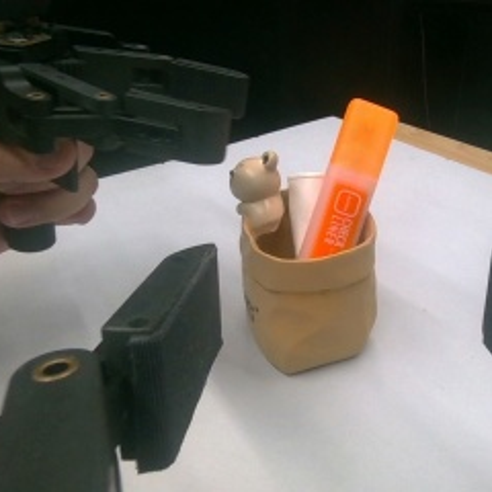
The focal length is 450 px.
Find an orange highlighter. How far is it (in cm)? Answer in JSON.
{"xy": [370, 121], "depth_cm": 22.3}
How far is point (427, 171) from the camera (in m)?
0.462
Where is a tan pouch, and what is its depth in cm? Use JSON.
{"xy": [310, 296], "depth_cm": 21.0}
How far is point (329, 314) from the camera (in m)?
0.220
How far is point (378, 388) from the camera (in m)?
0.235
